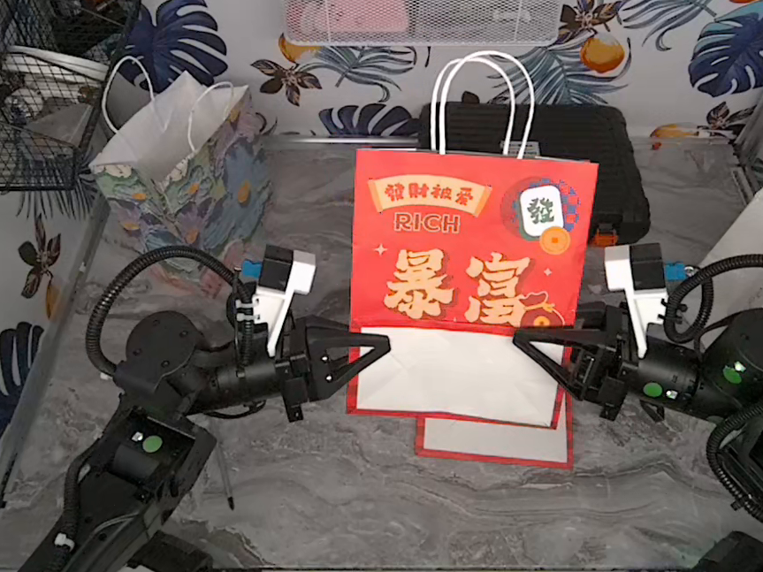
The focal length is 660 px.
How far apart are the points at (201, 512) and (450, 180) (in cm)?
56.4
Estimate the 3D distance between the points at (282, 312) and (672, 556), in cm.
59.2
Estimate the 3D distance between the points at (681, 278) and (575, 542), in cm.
44.2
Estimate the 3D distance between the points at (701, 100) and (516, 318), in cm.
80.9
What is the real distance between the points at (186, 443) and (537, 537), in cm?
47.9
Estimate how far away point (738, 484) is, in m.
0.537
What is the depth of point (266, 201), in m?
1.108
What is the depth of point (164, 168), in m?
0.846
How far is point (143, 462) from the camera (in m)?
0.547
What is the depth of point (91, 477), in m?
0.535
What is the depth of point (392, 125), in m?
1.270
